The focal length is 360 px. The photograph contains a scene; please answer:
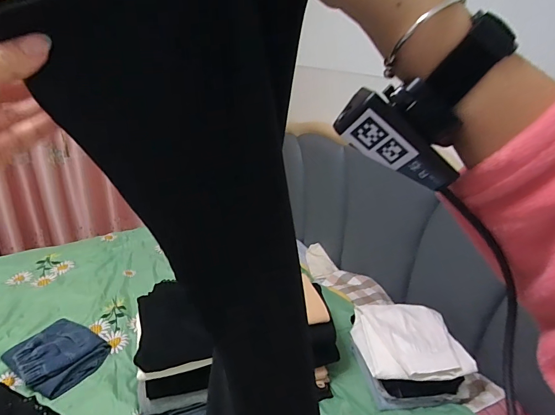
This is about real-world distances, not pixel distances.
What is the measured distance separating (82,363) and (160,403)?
1.034ft

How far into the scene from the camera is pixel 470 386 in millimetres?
1132

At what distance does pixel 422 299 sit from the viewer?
1355 mm

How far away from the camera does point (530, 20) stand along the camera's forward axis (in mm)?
318

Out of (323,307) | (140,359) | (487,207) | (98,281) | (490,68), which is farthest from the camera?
(98,281)

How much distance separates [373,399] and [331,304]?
1.140 feet

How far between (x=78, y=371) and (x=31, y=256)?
2.522 feet

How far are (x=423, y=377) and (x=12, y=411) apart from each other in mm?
1047

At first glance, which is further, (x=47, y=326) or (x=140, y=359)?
(x=47, y=326)

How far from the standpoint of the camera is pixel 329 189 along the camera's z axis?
1688 millimetres

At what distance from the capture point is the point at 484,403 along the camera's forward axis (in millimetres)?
1078

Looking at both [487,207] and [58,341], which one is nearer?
[487,207]

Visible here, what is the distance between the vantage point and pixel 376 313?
45.40 inches

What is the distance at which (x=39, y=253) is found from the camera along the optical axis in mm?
1620

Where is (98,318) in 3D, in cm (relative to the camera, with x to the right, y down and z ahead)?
(-63.5, 39.4, 128.5)

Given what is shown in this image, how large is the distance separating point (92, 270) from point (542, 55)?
164.0 centimetres

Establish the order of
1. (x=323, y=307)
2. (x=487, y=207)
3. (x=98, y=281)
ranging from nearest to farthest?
(x=487, y=207)
(x=323, y=307)
(x=98, y=281)

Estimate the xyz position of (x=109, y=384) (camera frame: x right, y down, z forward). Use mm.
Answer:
(-492, 520, 1058)

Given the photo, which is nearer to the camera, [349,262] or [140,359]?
[140,359]

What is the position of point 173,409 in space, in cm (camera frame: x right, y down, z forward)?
(-28.0, 54.3, 97.3)

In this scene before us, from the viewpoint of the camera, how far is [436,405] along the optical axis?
1033 millimetres

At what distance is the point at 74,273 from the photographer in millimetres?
1523

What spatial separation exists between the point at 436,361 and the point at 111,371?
37.92 inches
